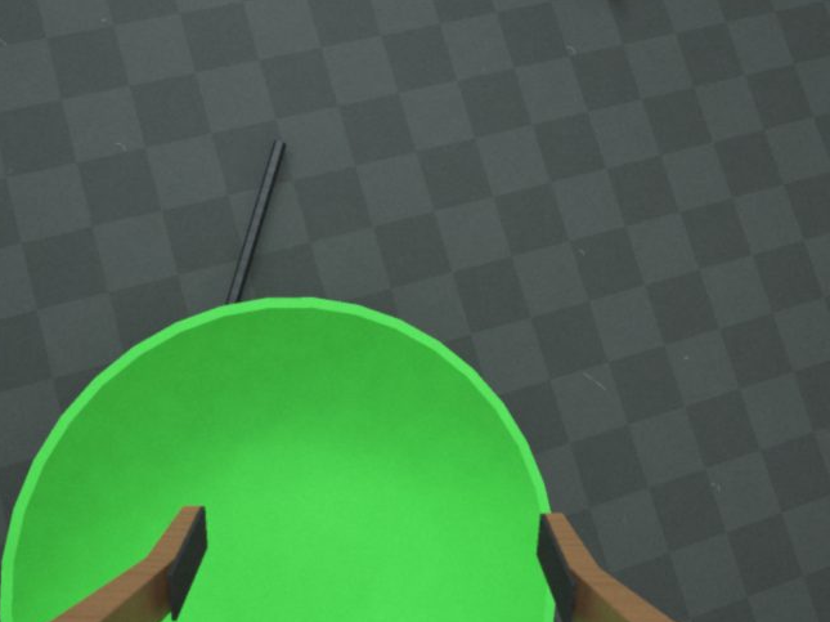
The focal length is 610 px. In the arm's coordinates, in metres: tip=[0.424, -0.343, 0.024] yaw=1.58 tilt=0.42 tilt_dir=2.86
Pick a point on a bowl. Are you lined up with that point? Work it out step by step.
Bowl: pixel (299, 492)
Spot straight below the gripper: (346, 485)
Error right in the picture ≈ -0.016 m
Error up in the picture ≈ -0.003 m
Picture right, in the arm's axes = (cos(yaw), sin(yaw)) = (cos(1.58), sin(1.58)) = (-0.009, 1.000)
Picture up, in the arm's axes = (-sin(yaw), cos(yaw)) = (-1.000, -0.009)
Move = error right · picture right + error up · picture up = -0.016 · (-0.009, 1.000) + (-0.003) · (-1.000, -0.009) = (0.003, -0.016) m
New position = tip + move = (0.424, -0.343) + (0.003, -0.016) = (0.427, -0.359) m
Length of the move = √(0.003² + (-0.016)²) = 0.016 m
Lined up (within 0.02 m)? 0.016 < 0.02, so yes
